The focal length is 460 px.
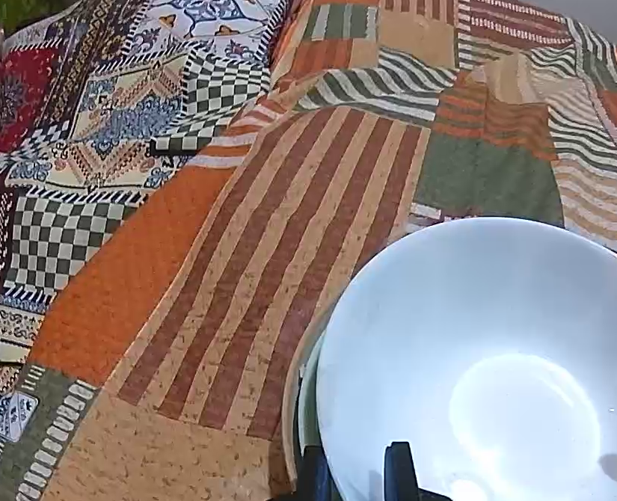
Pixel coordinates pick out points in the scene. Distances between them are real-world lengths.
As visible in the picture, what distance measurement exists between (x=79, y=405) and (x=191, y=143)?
0.980 feet

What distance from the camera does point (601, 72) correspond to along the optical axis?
1.863 ft

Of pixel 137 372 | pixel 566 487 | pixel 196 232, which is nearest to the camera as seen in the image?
pixel 566 487

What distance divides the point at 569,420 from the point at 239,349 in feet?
0.50

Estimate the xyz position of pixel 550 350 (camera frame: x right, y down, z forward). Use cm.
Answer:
(9.7, 3.7, 16.3)

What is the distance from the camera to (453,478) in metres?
0.14

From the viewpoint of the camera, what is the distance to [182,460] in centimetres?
17.3

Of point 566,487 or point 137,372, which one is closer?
point 566,487

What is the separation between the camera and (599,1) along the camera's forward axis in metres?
1.18

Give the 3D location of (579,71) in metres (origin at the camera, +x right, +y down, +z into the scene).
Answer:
(0.370, -0.279, 0.544)

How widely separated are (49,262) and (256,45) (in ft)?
1.25

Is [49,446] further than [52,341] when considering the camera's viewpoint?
No

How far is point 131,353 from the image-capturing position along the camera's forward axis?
21.9cm

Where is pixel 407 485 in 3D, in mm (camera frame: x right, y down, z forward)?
(21, 50, 87)

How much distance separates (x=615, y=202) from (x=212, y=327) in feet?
1.01

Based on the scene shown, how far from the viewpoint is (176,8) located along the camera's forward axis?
55.3 cm

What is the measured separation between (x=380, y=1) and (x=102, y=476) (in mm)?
703

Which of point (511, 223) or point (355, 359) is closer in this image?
point (355, 359)

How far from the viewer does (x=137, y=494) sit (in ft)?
0.53

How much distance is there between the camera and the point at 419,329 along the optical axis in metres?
0.16

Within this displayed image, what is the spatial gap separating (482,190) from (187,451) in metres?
0.25

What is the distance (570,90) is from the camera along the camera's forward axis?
0.47m

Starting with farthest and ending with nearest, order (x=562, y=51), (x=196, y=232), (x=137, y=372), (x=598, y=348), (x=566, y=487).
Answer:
(x=562, y=51)
(x=196, y=232)
(x=137, y=372)
(x=598, y=348)
(x=566, y=487)
